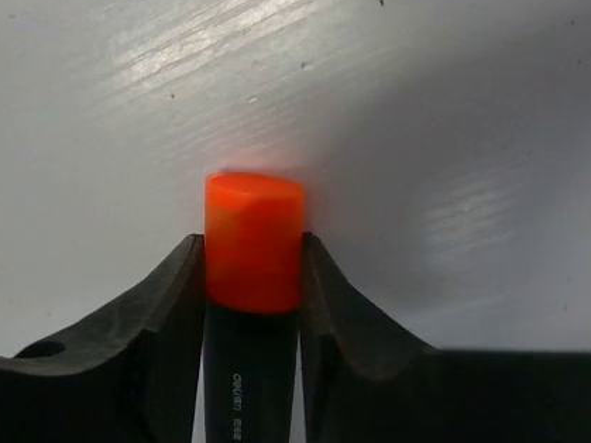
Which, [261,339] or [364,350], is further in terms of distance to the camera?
[261,339]

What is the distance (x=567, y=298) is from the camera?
0.144 metres

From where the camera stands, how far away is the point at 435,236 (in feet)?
0.468

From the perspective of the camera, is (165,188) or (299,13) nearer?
(299,13)

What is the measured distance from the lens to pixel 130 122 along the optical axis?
144 mm

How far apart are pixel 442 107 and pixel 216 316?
77 mm

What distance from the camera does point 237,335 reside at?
0.476ft

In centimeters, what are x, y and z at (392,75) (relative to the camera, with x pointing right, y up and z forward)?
(2.3, 3.4, 12.9)

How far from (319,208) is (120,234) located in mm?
59

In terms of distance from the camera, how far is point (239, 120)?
139 mm

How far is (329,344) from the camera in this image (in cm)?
8.1

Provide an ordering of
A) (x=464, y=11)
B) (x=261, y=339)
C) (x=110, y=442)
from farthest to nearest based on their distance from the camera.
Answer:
(x=261, y=339) → (x=464, y=11) → (x=110, y=442)

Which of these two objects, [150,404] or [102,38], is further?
[102,38]

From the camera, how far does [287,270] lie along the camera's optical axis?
14.1cm

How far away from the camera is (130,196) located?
0.153 m

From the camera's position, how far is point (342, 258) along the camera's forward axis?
0.150 metres

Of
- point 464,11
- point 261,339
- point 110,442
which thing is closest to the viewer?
point 110,442

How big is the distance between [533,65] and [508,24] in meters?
0.011

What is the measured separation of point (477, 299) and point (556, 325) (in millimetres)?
21

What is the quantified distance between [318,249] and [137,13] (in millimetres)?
73

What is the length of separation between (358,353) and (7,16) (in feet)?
0.415

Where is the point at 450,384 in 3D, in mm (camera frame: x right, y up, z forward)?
(9, -10, 34)

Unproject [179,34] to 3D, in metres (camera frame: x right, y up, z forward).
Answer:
(-0.029, 0.046, 0.133)
